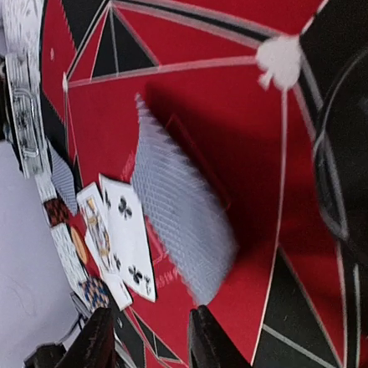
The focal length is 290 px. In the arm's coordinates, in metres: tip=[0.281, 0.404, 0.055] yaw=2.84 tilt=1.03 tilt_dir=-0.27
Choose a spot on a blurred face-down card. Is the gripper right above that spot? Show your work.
Blurred face-down card: at (179, 216)
Where the gripper would land: (223, 277)
Gap right in the picture: about -0.027 m
Gap up in the picture: about 0.017 m
Picture right, in the arm's axes = (cos(yaw), sin(yaw)) = (cos(2.84), sin(2.84)) = (-0.955, 0.297)
Picture up, in the arm's axes = (-sin(yaw), cos(yaw)) = (-0.297, -0.955)
Move = gap right * picture right + gap up * picture up = -0.027 * (-0.955, 0.297) + 0.017 * (-0.297, -0.955) = (0.021, -0.024) m
Goal = tip + move = (0.281, 0.404) + (0.021, -0.024) = (0.302, 0.380) m
Length of the move = sqrt(0.021^2 + (-0.024)^2) = 0.032 m
Lined up (within 0.02 m)? 0.032 >= 0.02, so no
